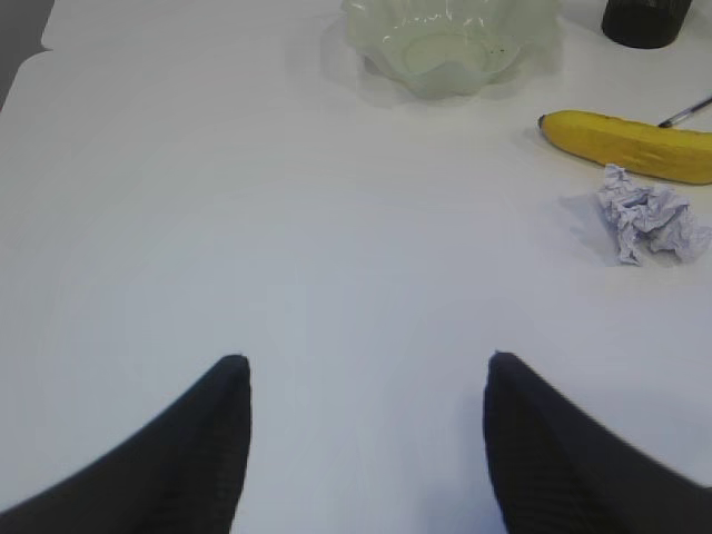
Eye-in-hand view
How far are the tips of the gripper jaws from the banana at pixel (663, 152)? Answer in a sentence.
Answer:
The banana at pixel (663, 152) is located 16in from the end effector's fingertips.
